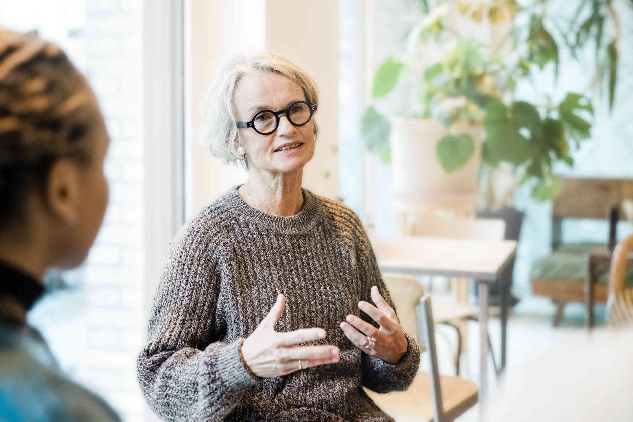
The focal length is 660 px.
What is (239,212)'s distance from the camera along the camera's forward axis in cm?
152

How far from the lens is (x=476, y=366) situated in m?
4.05

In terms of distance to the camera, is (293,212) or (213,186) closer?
(293,212)

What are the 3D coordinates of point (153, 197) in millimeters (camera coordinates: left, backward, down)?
(599, -2436, -49)

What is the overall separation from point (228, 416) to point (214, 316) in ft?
0.69

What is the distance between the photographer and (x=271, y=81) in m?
1.53

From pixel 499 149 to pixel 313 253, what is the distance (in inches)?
113

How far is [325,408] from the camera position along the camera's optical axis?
142 centimetres

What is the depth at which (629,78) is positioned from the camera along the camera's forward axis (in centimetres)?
575

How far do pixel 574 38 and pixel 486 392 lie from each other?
3.44m

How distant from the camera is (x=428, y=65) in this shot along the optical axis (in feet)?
14.9

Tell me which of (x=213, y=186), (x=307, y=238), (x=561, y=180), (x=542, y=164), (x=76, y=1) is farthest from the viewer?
(x=561, y=180)

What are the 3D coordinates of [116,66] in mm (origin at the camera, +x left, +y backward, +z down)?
(700, -2320, -508)

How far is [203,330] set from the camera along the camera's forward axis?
1392mm

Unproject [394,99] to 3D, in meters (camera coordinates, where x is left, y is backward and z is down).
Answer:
(-0.67, -5.73, -0.97)

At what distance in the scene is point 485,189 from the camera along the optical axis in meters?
5.46

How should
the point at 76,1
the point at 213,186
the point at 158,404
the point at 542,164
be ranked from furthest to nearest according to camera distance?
1. the point at 542,164
2. the point at 213,186
3. the point at 76,1
4. the point at 158,404

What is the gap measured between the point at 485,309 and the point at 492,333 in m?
2.24

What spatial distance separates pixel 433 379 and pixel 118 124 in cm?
139

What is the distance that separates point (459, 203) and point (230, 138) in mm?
2591

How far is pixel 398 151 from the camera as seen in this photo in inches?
156

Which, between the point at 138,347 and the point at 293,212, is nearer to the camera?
the point at 293,212
